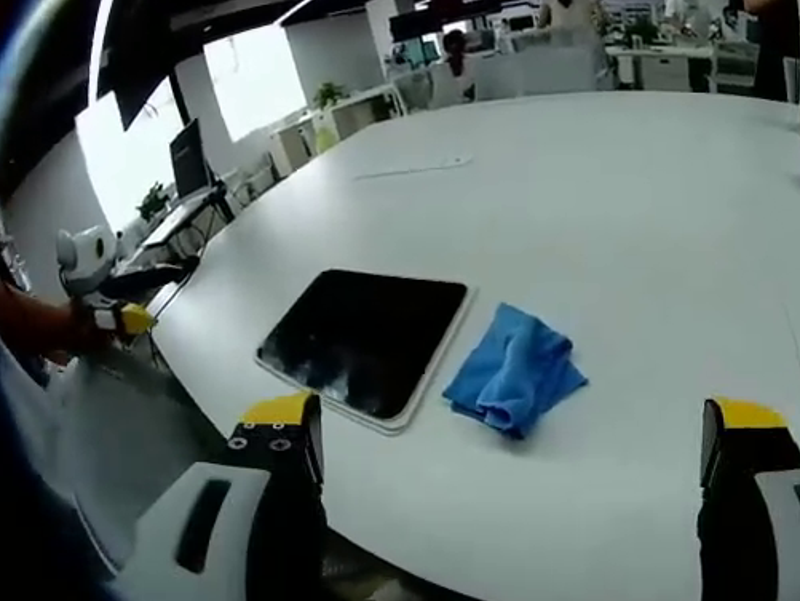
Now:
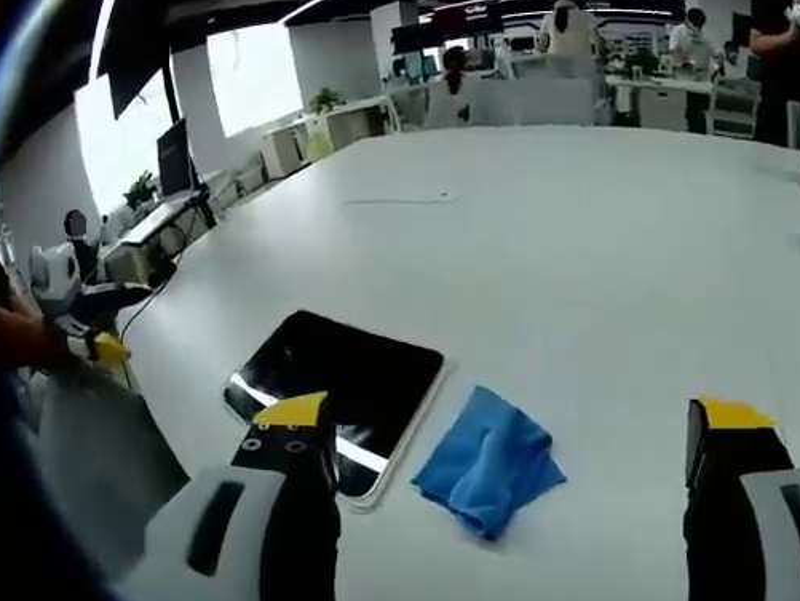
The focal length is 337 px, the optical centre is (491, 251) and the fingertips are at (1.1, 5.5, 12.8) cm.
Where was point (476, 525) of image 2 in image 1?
[504, 418]
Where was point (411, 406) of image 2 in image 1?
[437, 335]
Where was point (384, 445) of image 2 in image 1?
[414, 371]
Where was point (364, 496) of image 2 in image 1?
[397, 417]
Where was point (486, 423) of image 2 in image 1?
[509, 331]
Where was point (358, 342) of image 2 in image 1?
[385, 287]
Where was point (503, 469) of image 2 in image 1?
[526, 370]
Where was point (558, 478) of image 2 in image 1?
[579, 381]
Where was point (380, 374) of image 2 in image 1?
[407, 311]
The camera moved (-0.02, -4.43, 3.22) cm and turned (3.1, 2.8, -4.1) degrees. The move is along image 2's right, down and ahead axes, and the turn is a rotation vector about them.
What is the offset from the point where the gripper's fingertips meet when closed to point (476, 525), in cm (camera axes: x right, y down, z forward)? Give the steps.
In image 1: (504, 418)
Lens distortion: too large to triangulate
Depth: about 14.8 cm
Right of the camera: about -0.9 cm
Down from the camera: about 15.9 cm
From the fingertips = (right, down, depth) - fingertips = (-0.9, 15.9, 14.8) - (1.1, 5.5, 12.8) = (-2.0, 10.4, 2.0) cm
Is that point where the fingertips would close? no
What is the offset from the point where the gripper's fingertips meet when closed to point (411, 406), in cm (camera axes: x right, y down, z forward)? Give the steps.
In image 1: (437, 335)
Lens distortion: too large to triangulate
Depth: about 25.0 cm
Right of the camera: about -6.6 cm
Down from the camera: about 12.7 cm
From the fingertips = (right, down, depth) - fingertips = (-6.6, 12.7, 25.0) - (1.1, 5.5, 12.8) = (-7.7, 7.2, 12.2) cm
Is that point where the fingertips would close? no
